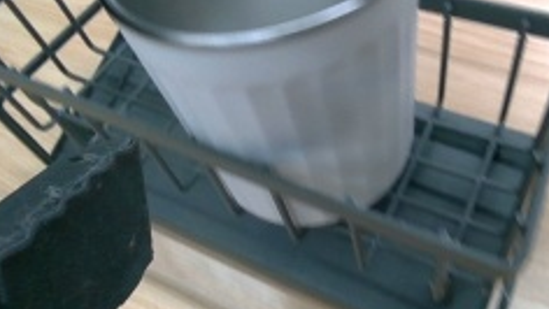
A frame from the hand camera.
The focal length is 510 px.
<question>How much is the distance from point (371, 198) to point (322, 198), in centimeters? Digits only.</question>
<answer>4.2</answer>
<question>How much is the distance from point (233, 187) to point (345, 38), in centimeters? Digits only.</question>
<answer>8.3</answer>
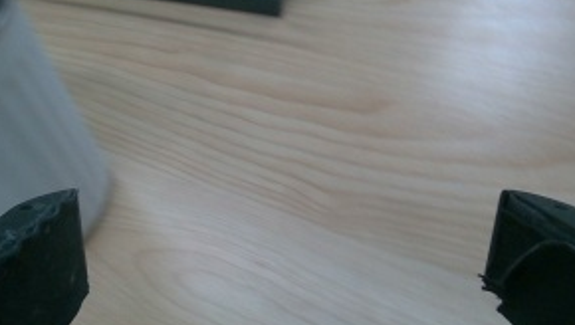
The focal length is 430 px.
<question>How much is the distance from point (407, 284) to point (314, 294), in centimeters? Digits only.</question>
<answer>3.7</answer>
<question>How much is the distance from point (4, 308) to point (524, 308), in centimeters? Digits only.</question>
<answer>8.9</answer>
